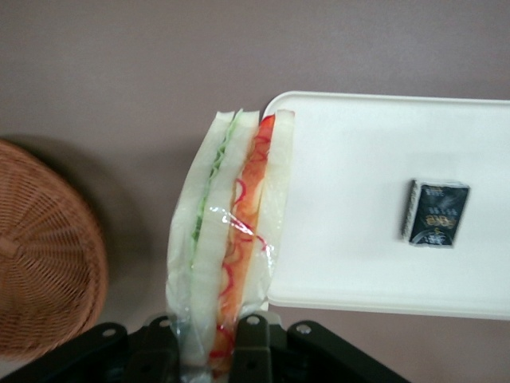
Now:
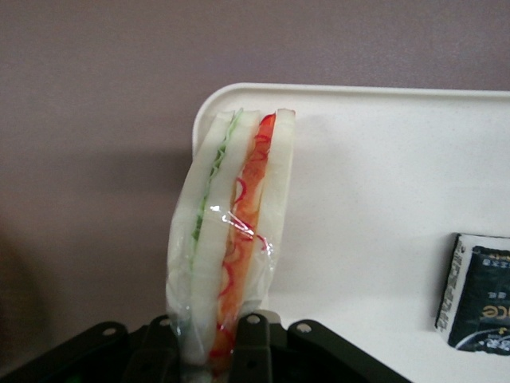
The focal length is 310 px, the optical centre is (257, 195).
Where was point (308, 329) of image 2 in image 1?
on the gripper
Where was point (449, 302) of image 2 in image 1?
[409, 218]
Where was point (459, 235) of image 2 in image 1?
[415, 180]
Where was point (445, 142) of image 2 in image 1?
[407, 125]
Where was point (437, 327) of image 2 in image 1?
[403, 235]
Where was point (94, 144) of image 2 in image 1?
[194, 126]
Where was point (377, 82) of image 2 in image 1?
[370, 90]
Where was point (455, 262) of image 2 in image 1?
[412, 196]
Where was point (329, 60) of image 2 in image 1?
[343, 77]
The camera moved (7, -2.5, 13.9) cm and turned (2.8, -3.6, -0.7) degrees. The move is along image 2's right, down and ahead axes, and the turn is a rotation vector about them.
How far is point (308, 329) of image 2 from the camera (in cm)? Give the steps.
Same point in image 1: it moves with the camera, so can't triangulate
Estimated depth ≈ 10.9 cm
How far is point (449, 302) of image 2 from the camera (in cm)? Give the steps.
Same point in image 1: (409, 218)
Lens distortion: small
With the camera's turn undone = (409, 218) rotated by (-2.8, 3.6, 0.7) degrees = (434, 236)
Shift in y = 236 - 302 = -66 px
Pixels from centre = 236 - 195 = 41 px
Depth = (focal length * move down - pixels from centre * move ahead) / shift = (310 * (-2.5) - 41 * 13.9) / (-66) = (-775 - 569.9) / (-66) = -1344.9 / (-66) = 20.4 cm
